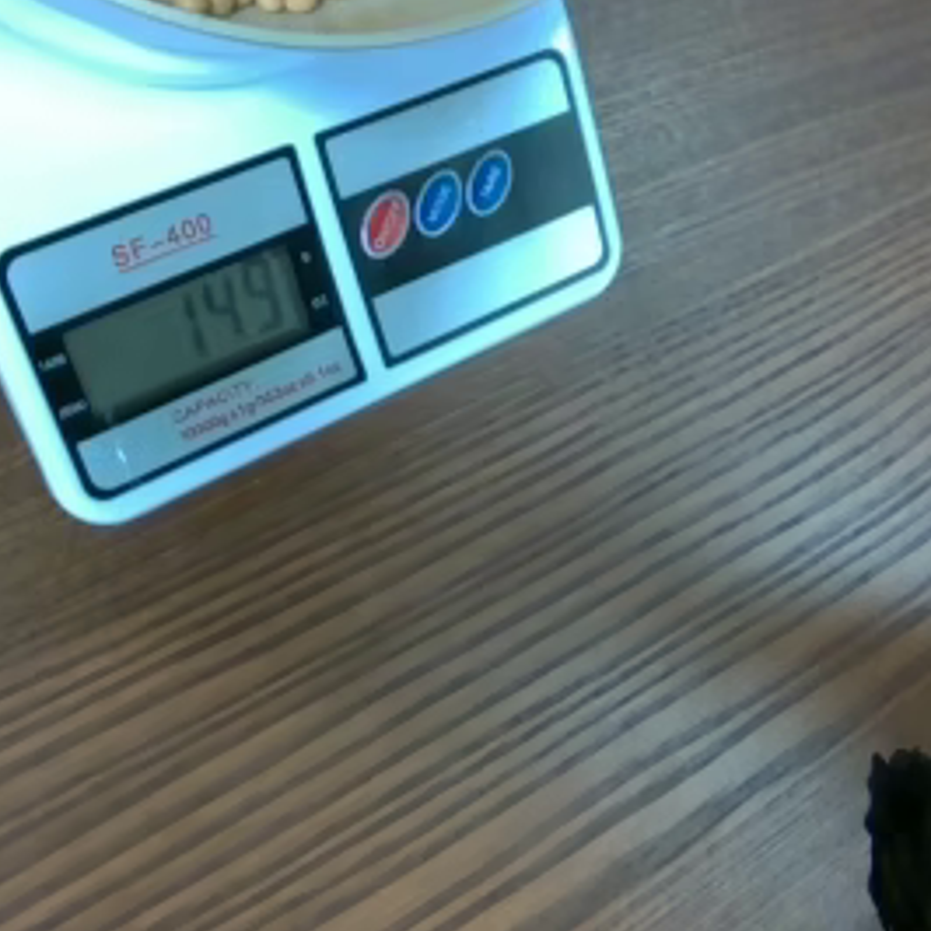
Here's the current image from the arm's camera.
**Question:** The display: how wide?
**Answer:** roughly 2.1 centimetres

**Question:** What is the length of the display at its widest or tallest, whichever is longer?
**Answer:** roughly 5.0 centimetres

